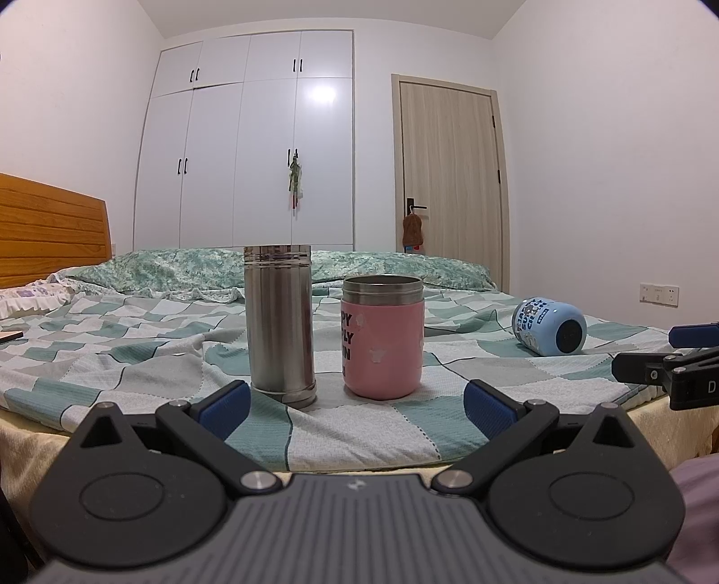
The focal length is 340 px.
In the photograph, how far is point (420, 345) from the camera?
12.75 inches

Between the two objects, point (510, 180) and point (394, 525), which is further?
point (510, 180)

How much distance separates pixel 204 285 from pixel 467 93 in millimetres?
2467

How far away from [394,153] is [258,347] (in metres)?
2.301

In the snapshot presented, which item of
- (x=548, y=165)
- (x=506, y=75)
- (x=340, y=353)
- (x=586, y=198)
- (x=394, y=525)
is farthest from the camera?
(x=506, y=75)

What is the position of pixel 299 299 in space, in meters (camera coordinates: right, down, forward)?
(-0.053, 0.000, 0.292)

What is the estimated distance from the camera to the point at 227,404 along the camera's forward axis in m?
0.116

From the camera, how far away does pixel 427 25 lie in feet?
7.098

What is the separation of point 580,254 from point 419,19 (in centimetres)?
231.2

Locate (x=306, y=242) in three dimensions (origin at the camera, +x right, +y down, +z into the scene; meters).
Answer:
(-0.365, -0.395, 2.281)

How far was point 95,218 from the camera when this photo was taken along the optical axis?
1.559 meters

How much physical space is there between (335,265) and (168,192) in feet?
5.903

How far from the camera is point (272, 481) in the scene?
60mm

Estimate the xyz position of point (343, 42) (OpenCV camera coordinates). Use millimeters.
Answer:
(-131, -2082, 2136)

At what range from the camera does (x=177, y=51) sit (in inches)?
77.95

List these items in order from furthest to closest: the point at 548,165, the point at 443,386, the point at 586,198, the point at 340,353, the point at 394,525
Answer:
the point at 548,165, the point at 586,198, the point at 340,353, the point at 443,386, the point at 394,525

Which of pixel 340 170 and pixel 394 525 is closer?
pixel 394 525

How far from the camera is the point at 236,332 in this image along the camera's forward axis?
508 mm

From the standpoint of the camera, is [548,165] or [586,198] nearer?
[586,198]

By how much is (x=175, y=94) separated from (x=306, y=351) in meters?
2.830

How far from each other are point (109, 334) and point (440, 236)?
2.198 metres

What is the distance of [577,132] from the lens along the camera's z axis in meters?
1.516

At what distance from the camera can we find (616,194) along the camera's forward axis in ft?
4.304
